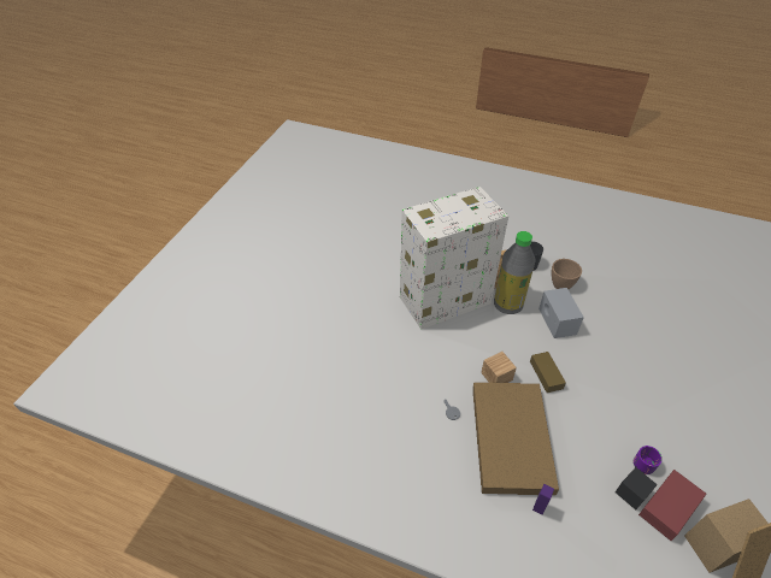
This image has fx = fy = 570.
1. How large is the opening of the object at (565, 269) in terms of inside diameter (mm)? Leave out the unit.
57
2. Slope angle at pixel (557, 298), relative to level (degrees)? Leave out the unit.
1
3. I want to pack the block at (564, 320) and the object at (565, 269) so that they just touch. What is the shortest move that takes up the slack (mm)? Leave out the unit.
31
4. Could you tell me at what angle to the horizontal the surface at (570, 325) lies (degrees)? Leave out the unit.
89
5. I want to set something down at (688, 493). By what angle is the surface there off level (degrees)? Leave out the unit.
0
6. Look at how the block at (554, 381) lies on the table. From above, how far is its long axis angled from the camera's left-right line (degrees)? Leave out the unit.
75
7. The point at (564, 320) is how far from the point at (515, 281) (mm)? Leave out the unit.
123
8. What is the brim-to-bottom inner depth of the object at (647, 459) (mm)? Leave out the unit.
28
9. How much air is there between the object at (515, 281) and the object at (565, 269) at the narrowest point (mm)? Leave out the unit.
74
